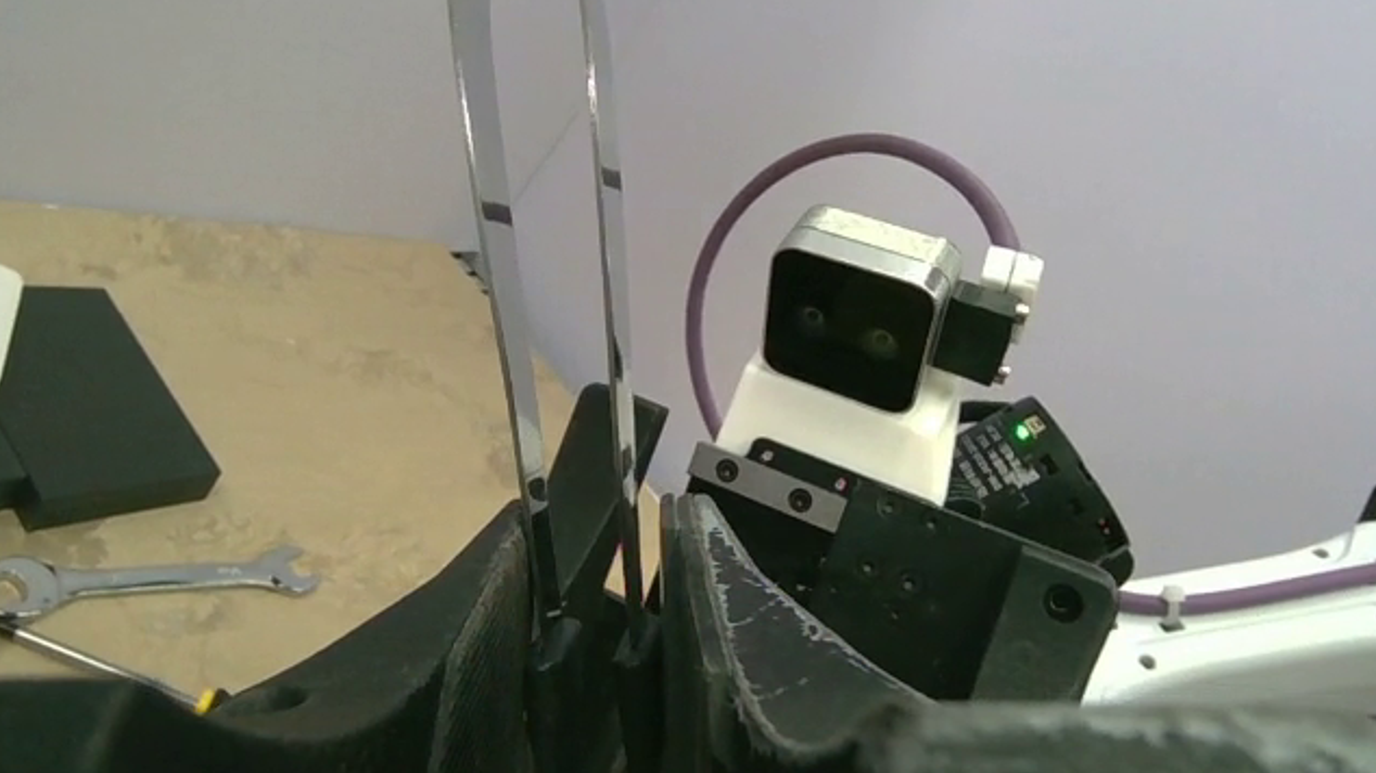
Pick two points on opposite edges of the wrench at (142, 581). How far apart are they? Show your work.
Actual size ≈ 15.3 cm
Edges: (18, 587), (315, 575)
Apparent size = √((315 − 18)² + (587 − 575)²) = 297 px
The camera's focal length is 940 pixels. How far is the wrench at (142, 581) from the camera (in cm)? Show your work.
Distance from the camera = focal length × actual size / apparent size = 940 × 15.3 / 297 = 48.4 cm
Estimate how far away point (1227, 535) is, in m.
0.72
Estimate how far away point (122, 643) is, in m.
0.45
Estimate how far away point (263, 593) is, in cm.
52.4
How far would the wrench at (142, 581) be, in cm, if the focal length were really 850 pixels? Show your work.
Distance from the camera = focal length × actual size / apparent size = 850 × 15.3 / 297 = 43.8 cm
